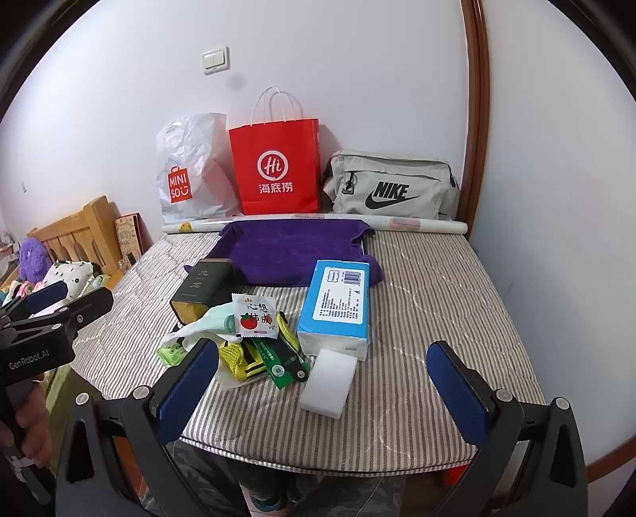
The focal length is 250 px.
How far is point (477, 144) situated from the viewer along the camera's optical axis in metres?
0.58

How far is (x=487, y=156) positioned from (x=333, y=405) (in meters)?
0.78

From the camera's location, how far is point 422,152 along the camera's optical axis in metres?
0.66

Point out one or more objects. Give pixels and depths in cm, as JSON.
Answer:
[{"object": "blue tissue pack", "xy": [337, 306], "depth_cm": 32.6}]

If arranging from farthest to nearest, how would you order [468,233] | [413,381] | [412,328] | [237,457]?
[468,233] → [412,328] → [413,381] → [237,457]

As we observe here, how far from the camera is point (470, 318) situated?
0.37 m

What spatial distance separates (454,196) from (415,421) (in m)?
0.66

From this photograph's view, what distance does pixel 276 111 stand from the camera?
610mm

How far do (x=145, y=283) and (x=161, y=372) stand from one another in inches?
11.02

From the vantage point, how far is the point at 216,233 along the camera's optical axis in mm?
644

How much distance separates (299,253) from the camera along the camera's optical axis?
53.4cm

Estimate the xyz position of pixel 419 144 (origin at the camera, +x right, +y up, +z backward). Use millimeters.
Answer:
(300, 391, -648)

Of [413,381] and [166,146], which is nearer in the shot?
[413,381]

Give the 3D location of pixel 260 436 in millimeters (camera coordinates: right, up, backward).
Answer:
(-74, -198, -236)

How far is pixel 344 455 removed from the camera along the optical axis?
21.8 centimetres

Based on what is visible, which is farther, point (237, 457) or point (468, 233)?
point (468, 233)

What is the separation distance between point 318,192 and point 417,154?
1.125 ft

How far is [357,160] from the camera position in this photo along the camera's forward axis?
23.44 inches
